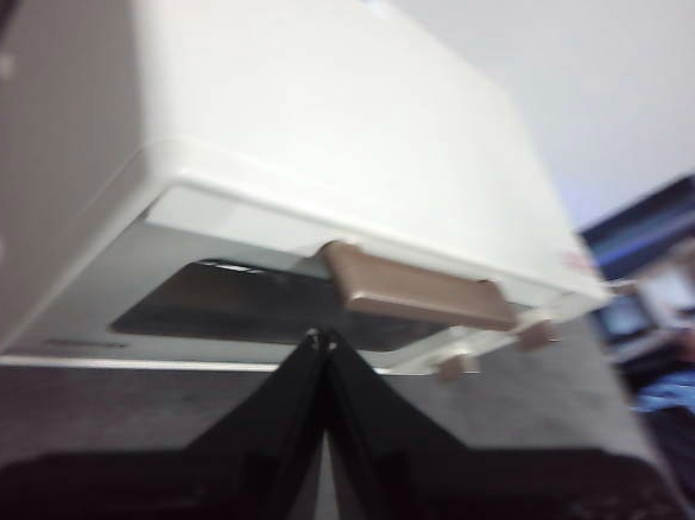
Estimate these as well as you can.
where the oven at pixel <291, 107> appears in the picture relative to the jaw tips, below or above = above
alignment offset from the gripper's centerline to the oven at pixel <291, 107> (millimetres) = left: 14, up: 45
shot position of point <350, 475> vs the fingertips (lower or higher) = lower
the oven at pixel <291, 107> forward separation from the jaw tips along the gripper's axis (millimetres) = 112
